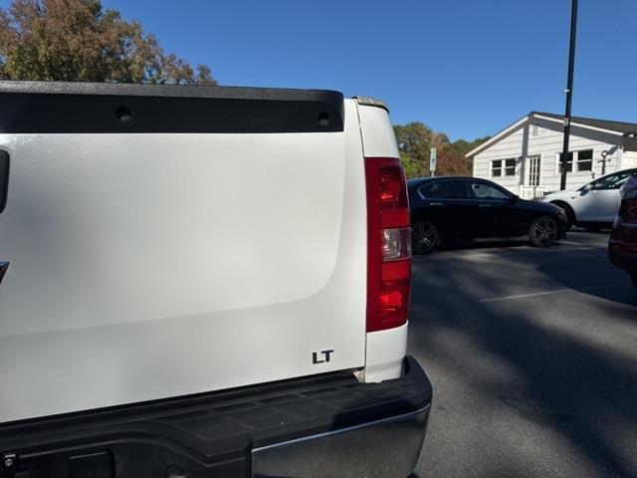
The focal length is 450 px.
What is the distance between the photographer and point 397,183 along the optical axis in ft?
5.71

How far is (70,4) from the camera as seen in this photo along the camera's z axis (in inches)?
761

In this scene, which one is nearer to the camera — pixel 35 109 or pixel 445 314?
pixel 35 109

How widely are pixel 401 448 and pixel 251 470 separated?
20.7 inches

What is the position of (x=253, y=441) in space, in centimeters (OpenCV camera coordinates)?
(-20, 61, 135)

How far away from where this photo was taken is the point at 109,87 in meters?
1.39

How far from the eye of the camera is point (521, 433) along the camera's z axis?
8.66 ft

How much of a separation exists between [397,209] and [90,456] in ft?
4.25

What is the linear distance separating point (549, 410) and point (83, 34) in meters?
23.3

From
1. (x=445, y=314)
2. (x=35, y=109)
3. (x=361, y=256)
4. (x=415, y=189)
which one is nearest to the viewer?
(x=35, y=109)

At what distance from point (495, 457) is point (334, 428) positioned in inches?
57.3

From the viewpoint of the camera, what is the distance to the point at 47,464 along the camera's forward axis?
1266mm

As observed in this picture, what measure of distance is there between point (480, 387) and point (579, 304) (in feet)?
9.25

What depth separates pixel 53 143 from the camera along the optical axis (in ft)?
4.38

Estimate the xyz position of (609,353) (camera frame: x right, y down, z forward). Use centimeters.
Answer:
(247, 97, 380)

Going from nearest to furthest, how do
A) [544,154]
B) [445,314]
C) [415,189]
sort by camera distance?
[445,314], [415,189], [544,154]

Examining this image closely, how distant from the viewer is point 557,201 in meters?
13.2

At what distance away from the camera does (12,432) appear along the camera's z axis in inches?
51.9

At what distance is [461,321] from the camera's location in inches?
188

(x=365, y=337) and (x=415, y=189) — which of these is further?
(x=415, y=189)

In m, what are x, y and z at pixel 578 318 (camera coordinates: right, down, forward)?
(2.77, 0.84, 4.77)

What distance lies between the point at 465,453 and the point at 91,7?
24357mm

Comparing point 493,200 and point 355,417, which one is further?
point 493,200
